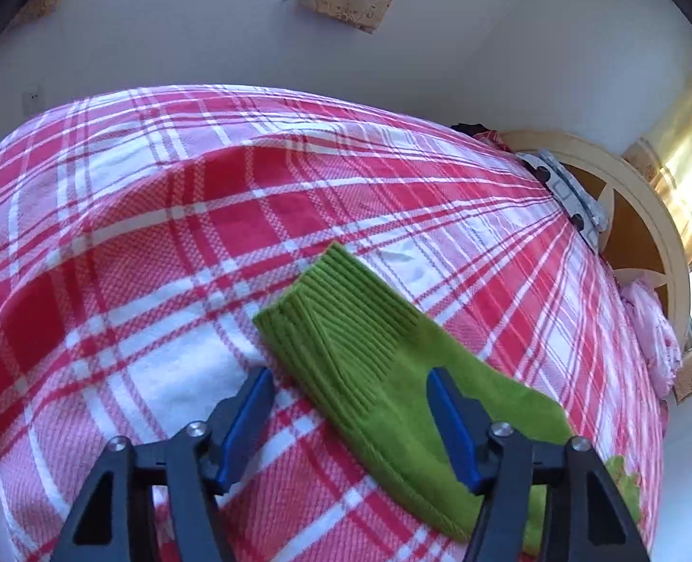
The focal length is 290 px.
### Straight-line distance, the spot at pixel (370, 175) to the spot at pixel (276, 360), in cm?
17.8

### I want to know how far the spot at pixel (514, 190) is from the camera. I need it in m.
0.561

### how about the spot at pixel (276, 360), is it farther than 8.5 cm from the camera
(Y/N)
Y

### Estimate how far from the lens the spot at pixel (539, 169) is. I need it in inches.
40.3

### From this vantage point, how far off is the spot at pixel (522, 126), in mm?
1318

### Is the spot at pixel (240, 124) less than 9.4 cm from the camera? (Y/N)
N

